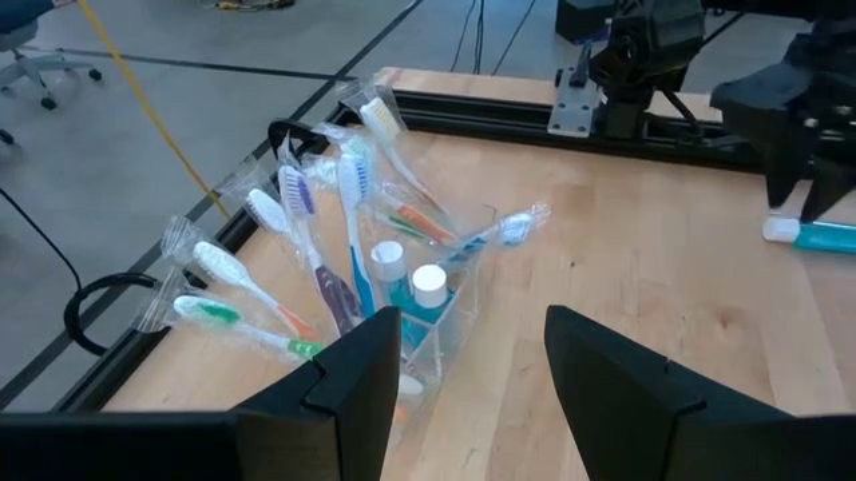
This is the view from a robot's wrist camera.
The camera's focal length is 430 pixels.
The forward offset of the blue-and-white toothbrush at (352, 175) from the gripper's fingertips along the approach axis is 6 inches.
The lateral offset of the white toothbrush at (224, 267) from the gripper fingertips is 5 inches to the left.
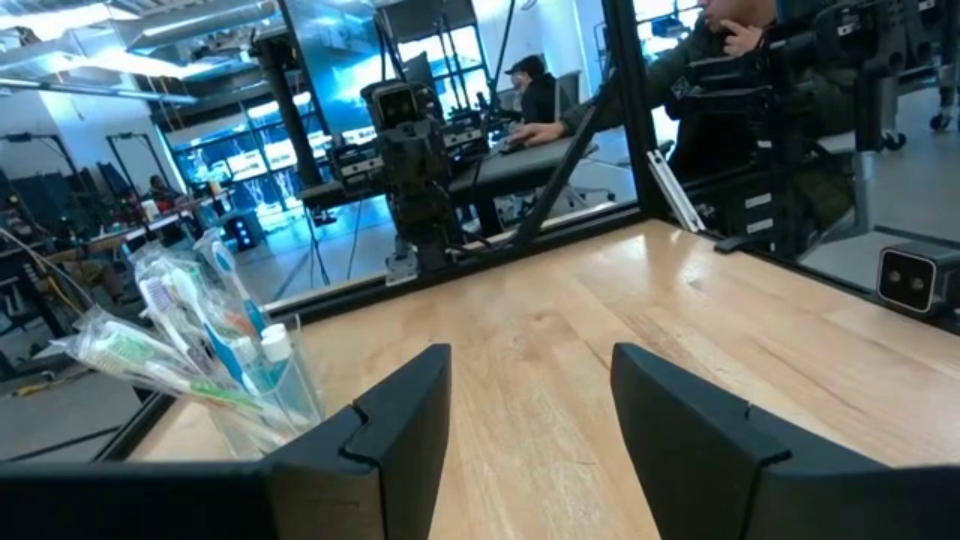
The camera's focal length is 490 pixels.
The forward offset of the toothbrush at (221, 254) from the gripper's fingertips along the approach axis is 11 inches.
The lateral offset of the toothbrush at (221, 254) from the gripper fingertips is 9 inches to the left.
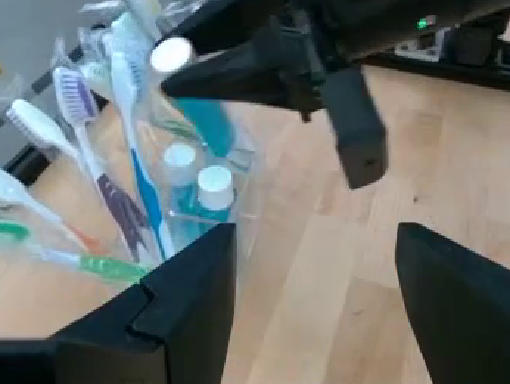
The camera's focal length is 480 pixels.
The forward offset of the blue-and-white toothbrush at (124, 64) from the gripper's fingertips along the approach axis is 6 inches.
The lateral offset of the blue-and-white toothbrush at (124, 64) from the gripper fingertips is 3 inches to the left.
